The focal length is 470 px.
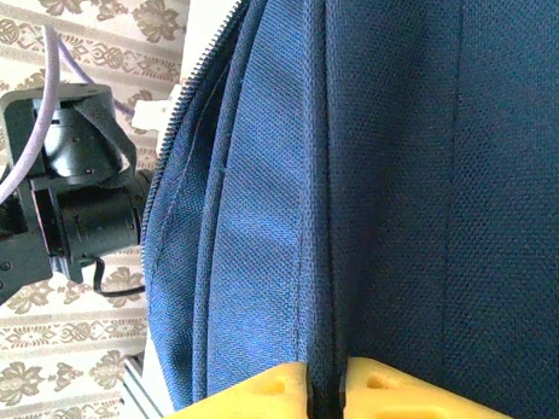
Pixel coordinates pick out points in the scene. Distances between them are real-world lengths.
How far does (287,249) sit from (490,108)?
56 mm

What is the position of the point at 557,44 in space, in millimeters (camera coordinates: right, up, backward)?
(58, 35, -94)

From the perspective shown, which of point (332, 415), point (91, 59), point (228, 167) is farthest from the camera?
point (91, 59)

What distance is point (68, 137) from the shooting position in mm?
317

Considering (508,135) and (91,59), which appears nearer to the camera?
(508,135)

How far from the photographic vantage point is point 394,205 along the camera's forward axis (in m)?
0.103

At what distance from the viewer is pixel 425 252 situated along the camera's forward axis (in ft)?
0.337

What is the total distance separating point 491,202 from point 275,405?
0.062 metres

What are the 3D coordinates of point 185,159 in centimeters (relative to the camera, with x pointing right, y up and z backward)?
(-2.8, 1.5, -14.3)

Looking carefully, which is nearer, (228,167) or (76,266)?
(228,167)

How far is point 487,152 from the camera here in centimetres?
10.0

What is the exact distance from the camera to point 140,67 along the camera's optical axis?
2.409ft

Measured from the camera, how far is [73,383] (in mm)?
765

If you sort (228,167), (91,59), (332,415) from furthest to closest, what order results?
(91,59), (228,167), (332,415)

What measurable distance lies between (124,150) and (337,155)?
0.278 m

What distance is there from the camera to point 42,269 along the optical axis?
0.329 m

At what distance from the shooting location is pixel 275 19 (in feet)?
0.387

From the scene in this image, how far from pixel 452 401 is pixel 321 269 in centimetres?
3.3

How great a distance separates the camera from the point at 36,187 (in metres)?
0.321

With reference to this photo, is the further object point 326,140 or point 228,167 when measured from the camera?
point 228,167

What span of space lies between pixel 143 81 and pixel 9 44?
0.584 ft

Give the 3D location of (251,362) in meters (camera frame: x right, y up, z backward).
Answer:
(-0.007, -0.038, -0.119)

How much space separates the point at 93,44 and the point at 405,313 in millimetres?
708
